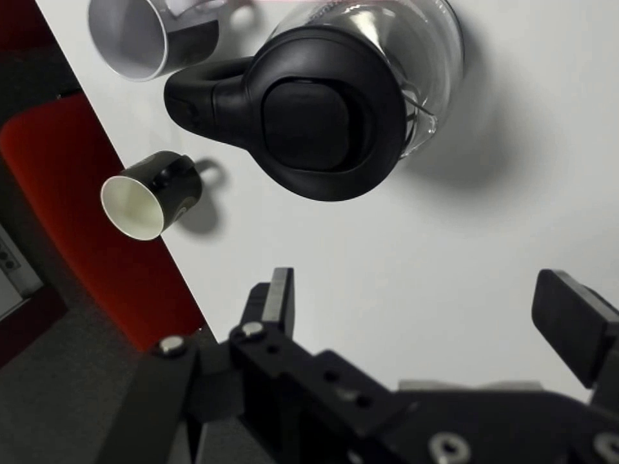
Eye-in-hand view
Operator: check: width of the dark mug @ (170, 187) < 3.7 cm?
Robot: Nope
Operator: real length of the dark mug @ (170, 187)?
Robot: 12.7 cm
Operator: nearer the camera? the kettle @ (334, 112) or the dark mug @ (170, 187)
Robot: The kettle
